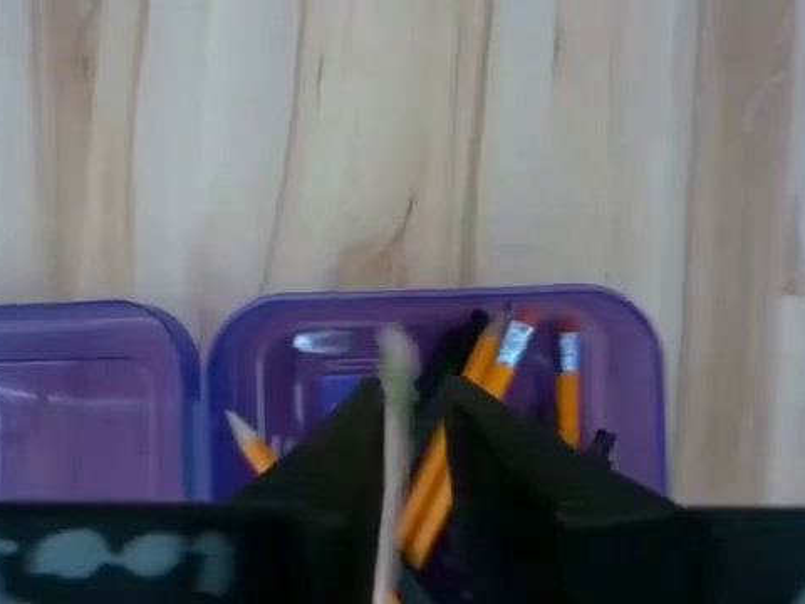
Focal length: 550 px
Looking down the gripper's axis, how far ahead of the tips is the purple pencil case near (x=27, y=401), in metres?
=> Roughly 0.08 m
do i go right to grab the purple pencil case near (x=27, y=401)?
=> No
